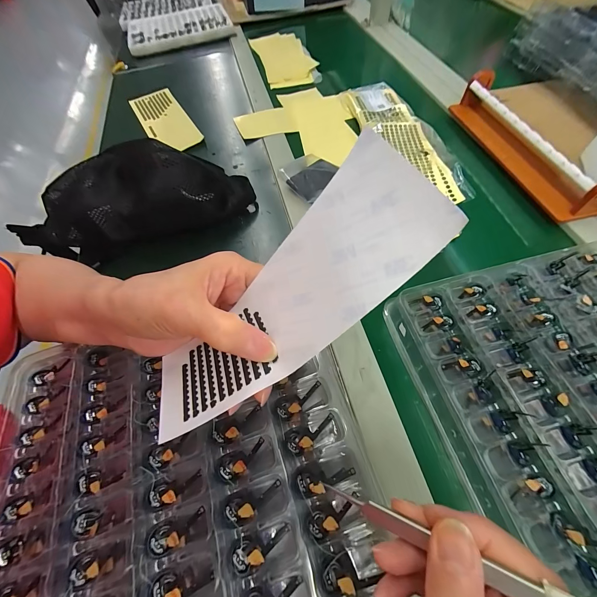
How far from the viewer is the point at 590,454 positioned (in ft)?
0.73

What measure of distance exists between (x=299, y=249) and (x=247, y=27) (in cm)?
99.3

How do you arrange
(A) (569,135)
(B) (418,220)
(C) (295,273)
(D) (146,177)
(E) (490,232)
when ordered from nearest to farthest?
(B) (418,220) → (C) (295,273) → (D) (146,177) → (A) (569,135) → (E) (490,232)

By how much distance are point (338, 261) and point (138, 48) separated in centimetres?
96.7

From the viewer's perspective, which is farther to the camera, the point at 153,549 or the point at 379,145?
the point at 153,549

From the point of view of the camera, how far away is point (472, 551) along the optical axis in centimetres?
10.9

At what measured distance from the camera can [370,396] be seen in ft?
0.89

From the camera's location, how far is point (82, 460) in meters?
0.20

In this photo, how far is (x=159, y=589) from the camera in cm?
16.6

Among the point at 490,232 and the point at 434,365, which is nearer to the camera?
the point at 434,365

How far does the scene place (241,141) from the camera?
50.0 centimetres

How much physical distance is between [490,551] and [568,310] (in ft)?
0.91

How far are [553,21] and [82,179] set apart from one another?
88.9 cm

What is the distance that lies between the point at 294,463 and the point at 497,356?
21.6cm

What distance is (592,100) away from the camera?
457 mm

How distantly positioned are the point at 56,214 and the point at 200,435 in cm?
34.8

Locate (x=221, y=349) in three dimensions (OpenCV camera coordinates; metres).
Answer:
(-0.041, 0.027, 0.147)

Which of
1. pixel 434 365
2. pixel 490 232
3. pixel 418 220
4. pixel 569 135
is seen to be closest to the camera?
pixel 418 220

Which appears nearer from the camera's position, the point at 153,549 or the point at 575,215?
the point at 153,549

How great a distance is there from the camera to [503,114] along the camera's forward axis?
1.384 feet

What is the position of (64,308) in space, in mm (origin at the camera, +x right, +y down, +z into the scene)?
(-180, 8, 214)

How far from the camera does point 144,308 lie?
15.5 centimetres

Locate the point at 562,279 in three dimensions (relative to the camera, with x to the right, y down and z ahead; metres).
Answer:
(0.284, -0.021, 0.300)
